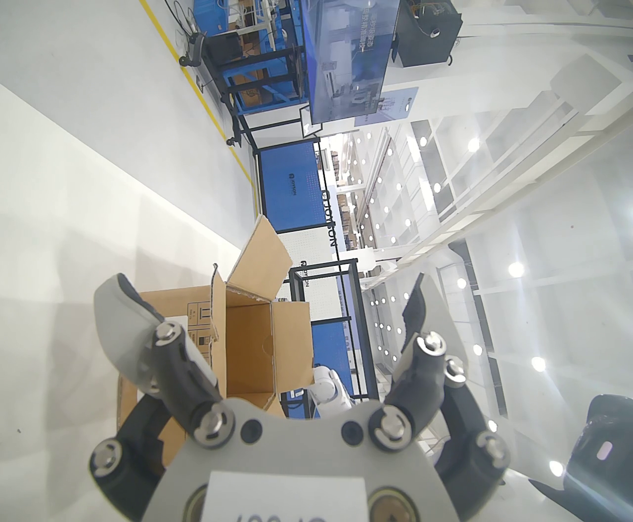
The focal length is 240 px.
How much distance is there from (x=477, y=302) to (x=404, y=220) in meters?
2.531

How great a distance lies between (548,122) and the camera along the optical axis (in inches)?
130.80

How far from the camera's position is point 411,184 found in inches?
218.41

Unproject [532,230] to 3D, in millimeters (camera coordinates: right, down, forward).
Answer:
(4124, -628, 4013)

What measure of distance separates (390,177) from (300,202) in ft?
11.973

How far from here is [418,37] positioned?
263.6cm

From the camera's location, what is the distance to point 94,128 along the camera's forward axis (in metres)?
0.998

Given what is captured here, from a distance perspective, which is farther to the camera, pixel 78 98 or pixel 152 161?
pixel 152 161

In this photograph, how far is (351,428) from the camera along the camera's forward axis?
61mm

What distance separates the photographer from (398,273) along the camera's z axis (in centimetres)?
667.5

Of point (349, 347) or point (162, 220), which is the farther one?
point (349, 347)

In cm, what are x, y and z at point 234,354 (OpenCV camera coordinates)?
(-17.7, 23.1, 60.8)

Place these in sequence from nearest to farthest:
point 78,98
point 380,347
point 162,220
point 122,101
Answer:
point 162,220
point 78,98
point 122,101
point 380,347

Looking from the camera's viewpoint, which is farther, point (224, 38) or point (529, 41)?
point (529, 41)

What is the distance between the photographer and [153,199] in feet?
1.467

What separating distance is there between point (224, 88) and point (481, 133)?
4543 mm

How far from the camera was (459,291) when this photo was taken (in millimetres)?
5262

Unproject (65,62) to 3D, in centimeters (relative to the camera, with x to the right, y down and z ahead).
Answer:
(-98.4, -84.3, 85.2)

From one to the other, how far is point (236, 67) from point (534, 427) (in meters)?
7.169

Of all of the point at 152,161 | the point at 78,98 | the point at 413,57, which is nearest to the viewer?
the point at 78,98

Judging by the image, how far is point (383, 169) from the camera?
6.067 meters

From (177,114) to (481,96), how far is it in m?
4.131

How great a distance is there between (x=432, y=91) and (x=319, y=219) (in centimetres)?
240.9
